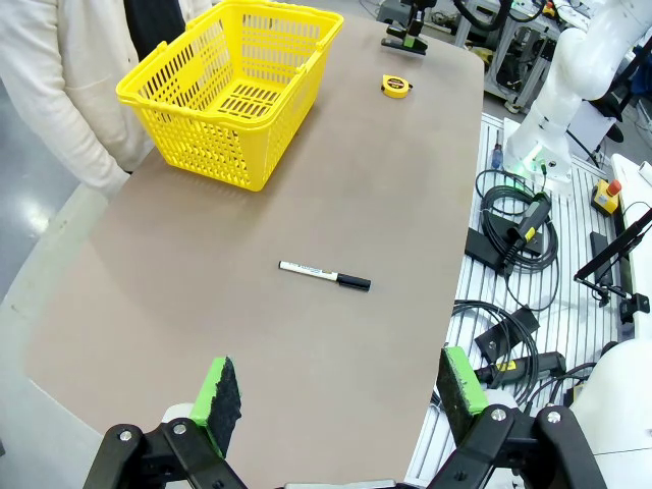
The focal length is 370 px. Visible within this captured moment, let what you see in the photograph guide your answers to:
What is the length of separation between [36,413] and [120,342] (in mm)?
1284

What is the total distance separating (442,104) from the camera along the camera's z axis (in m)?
0.77

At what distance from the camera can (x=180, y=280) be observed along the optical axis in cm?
51.5

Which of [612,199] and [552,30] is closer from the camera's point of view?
[612,199]

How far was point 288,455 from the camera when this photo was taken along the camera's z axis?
42.2 centimetres

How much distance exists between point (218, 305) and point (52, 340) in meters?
0.28

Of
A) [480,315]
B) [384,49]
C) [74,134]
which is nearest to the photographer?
[74,134]

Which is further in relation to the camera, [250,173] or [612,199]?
[612,199]

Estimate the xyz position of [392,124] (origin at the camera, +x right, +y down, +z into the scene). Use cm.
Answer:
(12.5, -28.0, 71.0)

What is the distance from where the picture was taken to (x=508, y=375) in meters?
0.61

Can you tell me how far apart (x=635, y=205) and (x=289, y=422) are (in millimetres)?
1083

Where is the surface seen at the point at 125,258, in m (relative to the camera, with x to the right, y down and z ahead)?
(-0.326, -0.005, 0.520)

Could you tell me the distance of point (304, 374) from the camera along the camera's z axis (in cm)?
47.3

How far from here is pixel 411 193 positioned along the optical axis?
632 mm

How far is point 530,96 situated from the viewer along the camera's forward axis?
2.20 meters

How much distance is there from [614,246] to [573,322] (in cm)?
23.8

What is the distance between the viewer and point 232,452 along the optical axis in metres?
0.41
